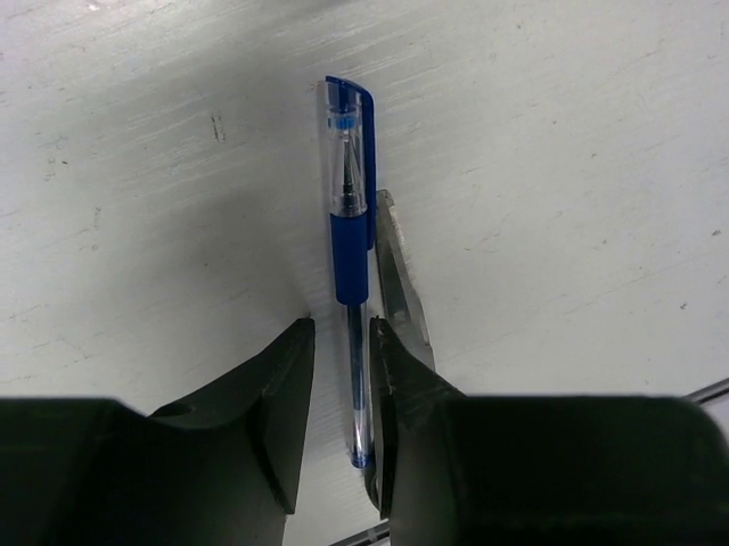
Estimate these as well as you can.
the black-handled scissors @ <401, 286> depth (from camera): 5.8 inches
closer one (pixel <540, 181>, pixel <709, 347>): pixel <540, 181>
the thin blue pen @ <351, 228> observed depth: 5.0 inches
